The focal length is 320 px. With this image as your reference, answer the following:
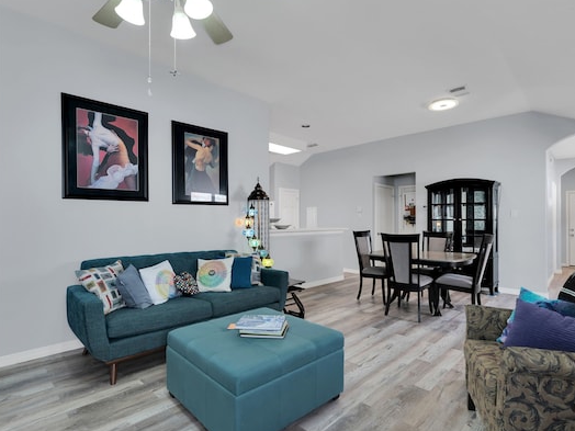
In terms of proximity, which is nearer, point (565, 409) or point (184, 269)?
point (565, 409)

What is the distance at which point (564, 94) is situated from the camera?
3622mm

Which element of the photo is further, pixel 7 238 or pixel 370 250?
pixel 370 250

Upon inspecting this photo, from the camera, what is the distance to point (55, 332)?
277cm

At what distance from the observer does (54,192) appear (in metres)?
2.77

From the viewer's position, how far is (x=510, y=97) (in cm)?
409

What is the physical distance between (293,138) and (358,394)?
508 cm

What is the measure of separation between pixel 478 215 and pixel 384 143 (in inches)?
91.5

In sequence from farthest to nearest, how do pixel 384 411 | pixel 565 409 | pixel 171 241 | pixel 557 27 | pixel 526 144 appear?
pixel 526 144 → pixel 171 241 → pixel 557 27 → pixel 384 411 → pixel 565 409

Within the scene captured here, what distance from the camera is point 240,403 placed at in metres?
1.47

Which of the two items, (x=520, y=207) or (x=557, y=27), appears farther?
(x=520, y=207)

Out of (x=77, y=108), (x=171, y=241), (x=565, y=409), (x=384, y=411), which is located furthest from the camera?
(x=171, y=241)

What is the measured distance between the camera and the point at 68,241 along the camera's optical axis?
2.83 metres

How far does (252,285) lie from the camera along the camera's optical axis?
3.32 m

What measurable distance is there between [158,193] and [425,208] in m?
4.49

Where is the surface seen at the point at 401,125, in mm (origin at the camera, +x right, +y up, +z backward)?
(1956, 1539, -5463)

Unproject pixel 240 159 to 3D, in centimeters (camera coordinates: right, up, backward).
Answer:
(-60, 72, -415)

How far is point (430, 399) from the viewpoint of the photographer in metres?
2.01

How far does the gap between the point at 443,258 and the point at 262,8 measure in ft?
10.4

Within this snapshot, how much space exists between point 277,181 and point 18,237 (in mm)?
5390

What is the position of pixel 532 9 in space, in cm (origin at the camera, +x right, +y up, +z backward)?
(175, 147, -227)

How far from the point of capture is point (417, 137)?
19.3 ft

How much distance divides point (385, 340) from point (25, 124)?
364 cm
